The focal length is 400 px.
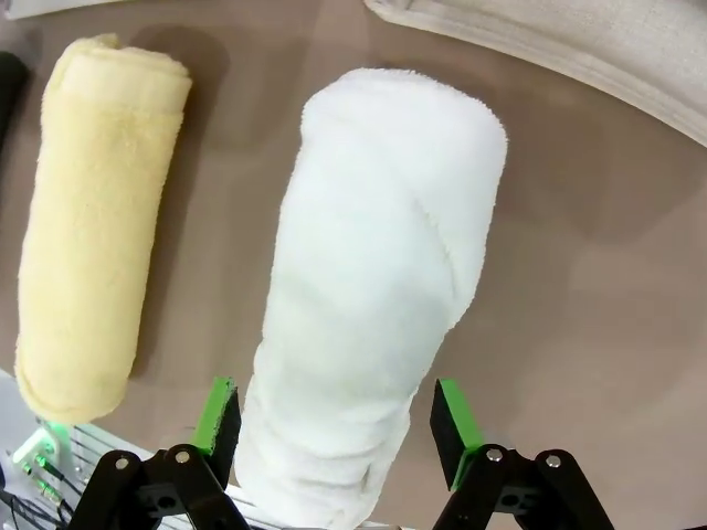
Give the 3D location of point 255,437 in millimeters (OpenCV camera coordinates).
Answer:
(-43, 72, 164)

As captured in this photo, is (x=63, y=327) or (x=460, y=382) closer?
(x=63, y=327)

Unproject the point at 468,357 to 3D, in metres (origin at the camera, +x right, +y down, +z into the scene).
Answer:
(0.065, 0.048, 0.221)

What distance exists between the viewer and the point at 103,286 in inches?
6.93

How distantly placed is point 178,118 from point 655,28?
226mm

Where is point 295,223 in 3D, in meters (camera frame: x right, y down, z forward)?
(-0.020, -0.017, 0.139)

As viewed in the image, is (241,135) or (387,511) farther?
(387,511)

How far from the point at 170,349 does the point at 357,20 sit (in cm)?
22.6

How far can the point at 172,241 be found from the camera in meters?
0.22

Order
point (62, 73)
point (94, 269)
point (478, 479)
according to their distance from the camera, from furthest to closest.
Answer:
1. point (94, 269)
2. point (62, 73)
3. point (478, 479)

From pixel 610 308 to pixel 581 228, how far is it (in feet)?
0.18

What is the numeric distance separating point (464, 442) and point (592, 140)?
0.17 metres

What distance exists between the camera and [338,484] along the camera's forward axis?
0.16 m

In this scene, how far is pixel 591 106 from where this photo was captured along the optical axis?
17.6cm

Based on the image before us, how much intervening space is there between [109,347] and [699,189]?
357 millimetres

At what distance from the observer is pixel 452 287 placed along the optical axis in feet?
0.46

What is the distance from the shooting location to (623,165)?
18.2cm

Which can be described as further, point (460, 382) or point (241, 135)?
point (460, 382)

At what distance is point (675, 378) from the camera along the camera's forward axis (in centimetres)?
21.0

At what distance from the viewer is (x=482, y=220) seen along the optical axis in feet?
0.44

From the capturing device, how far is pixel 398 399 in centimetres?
15.0

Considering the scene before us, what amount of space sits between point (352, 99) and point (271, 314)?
84 mm

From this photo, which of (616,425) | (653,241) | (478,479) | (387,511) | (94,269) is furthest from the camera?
(387,511)
